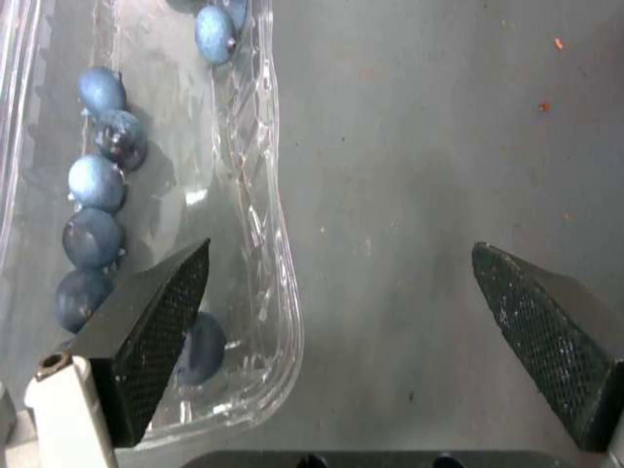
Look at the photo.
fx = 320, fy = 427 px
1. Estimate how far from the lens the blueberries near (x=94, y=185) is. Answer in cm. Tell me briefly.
12.9 cm.
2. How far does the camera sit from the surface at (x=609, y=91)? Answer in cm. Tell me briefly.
The surface at (x=609, y=91) sits about 18.2 cm away.
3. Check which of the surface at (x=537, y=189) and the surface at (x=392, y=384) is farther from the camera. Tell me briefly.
I think the surface at (x=537, y=189).
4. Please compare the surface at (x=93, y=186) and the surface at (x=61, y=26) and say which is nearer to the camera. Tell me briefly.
The closer one is the surface at (x=93, y=186).
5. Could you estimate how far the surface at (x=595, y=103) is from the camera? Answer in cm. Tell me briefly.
Estimated at 17.8 cm.
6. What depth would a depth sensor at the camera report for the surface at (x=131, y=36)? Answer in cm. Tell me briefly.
Roughly 17.4 cm.
